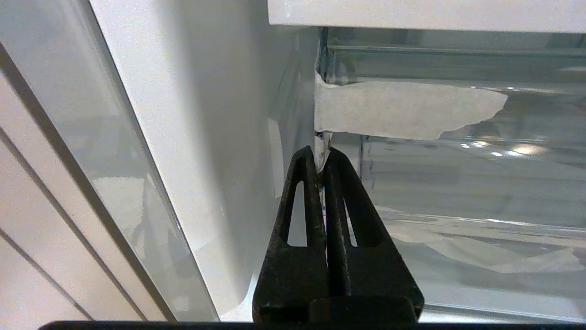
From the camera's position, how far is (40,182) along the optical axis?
0.119 meters

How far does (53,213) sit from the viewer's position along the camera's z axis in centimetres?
13.2

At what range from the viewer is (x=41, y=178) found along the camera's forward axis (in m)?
0.118

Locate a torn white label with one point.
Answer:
[398, 110]

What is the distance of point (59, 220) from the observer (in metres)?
0.136

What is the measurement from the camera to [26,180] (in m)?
0.115

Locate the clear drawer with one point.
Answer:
(458, 192)
